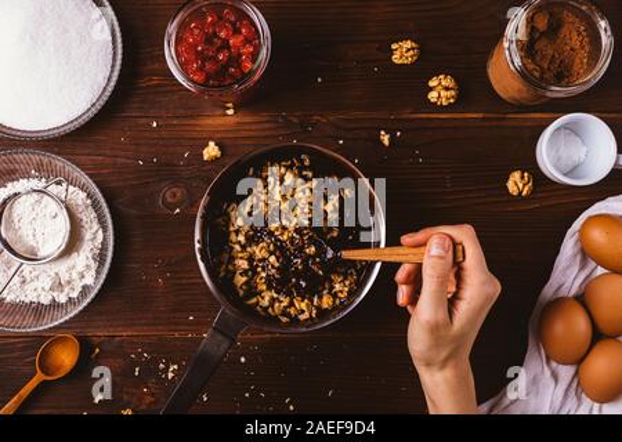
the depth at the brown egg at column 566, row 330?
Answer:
0.859 metres.
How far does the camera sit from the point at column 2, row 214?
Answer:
0.882 metres.
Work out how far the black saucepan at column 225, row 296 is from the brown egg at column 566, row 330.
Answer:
0.290 metres.
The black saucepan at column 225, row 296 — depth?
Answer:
0.850 metres.
